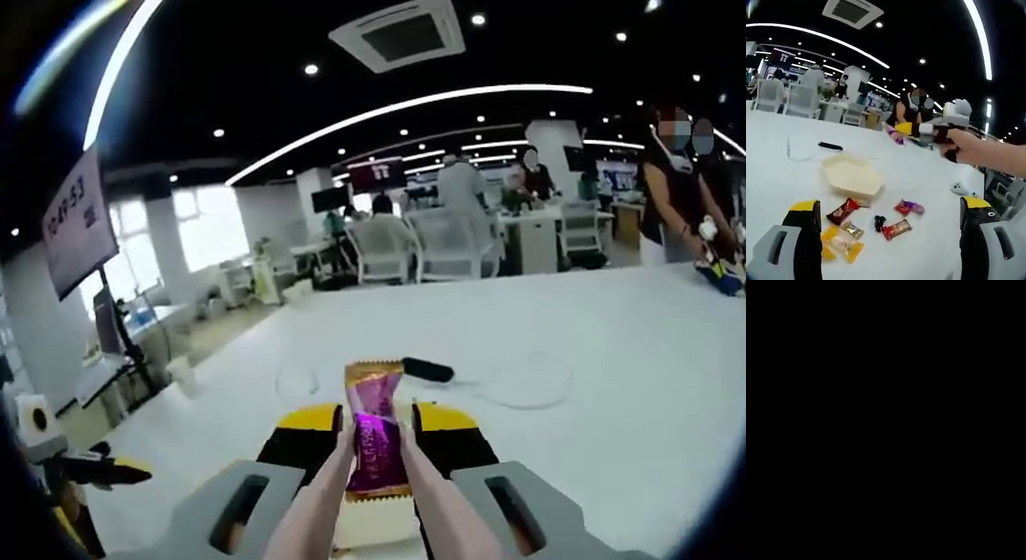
Input: which is deeper the purple candy near (375,446) or the spot at pixel (441,236)
Output: Between the purple candy near (375,446) and the spot at pixel (441,236), the object deeper in the scene is the spot at pixel (441,236).
Input: Straight-line distance, the purple candy near (375,446) to the spot at pixel (486,124)?
Output: The straight-line distance between the purple candy near (375,446) and the spot at pixel (486,124) is 5.99 meters.
Input: Is the spot at pixel (486,124) nearer to the camera than the spot at pixel (568,266), or the other way round?
Output: Looking at the spot at pixel (568,266) and the spot at pixel (486,124), the camera sits closer to the spot at pixel (568,266).
